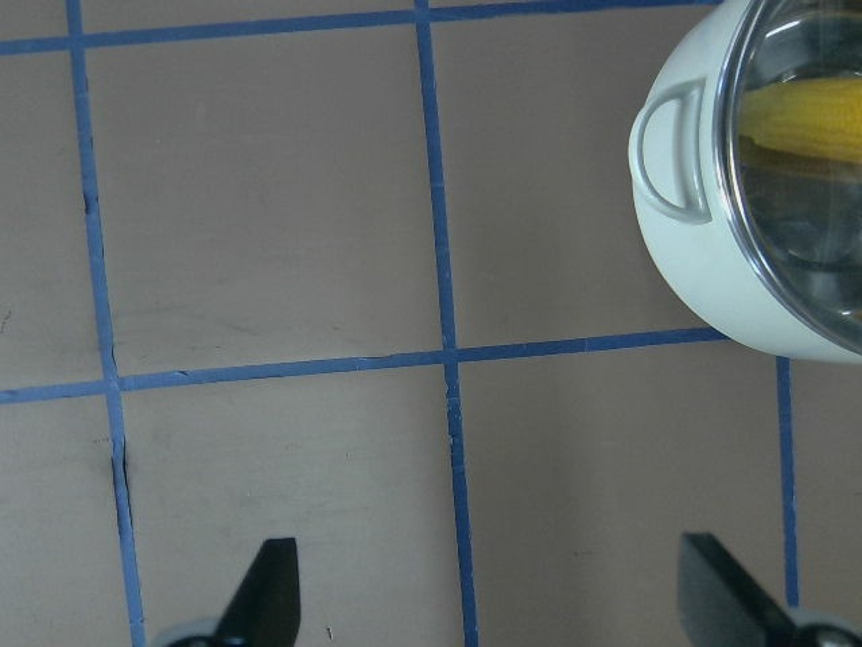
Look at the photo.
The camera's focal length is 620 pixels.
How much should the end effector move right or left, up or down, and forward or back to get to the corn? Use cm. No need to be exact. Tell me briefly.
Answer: I'd say 20 cm right, 15 cm up and 21 cm forward.
